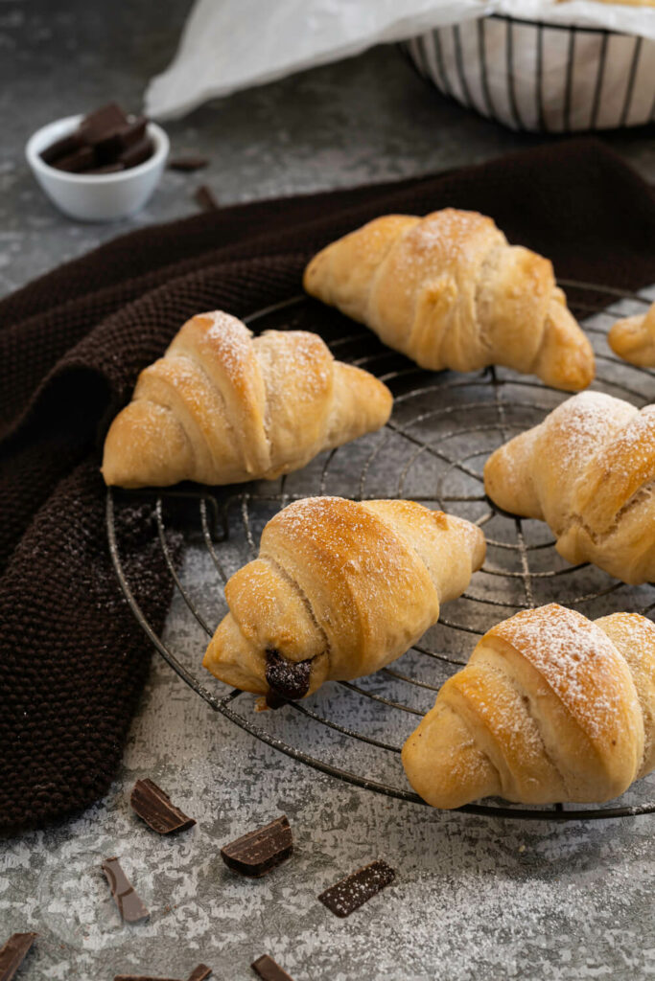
Using depth, how far is the white ceramic bowl at pixel column 95, row 186 from the spot at pixel column 638, row 137? Round it.
Answer: 12 in.
how far apart the chocolate piece on table at pixel column 357, row 888 and the chocolate croissant at pixel column 238, row 408
Round it.
Answer: 7 in.
Is the spot at pixel column 481, row 676 nearer to the camera than the white ceramic bowl at pixel column 95, row 186, or the other way round?
Answer: The spot at pixel column 481, row 676.
How far does the chocolate croissant at pixel column 238, row 408 lie from the point of view of this shot? Round it.
Answer: 22 in.
Measured from the camera, is the golden baked crescent roll at pixel column 455, row 296 farther than the spot at pixel column 401, row 102? Answer yes or no.
Answer: No.
Can you tell how far the chocolate piece on table at pixel column 357, row 888 is from the camera? Round it.
Answer: 19 in.
Say how far the spot at pixel column 461, row 254 is from the spot at pixel column 481, row 676. Round it.
Answer: 8 in.
Is the spot at pixel column 638, row 137 at a shallower depth than the spot at pixel column 461, row 254? Answer yes or no.
Answer: No.
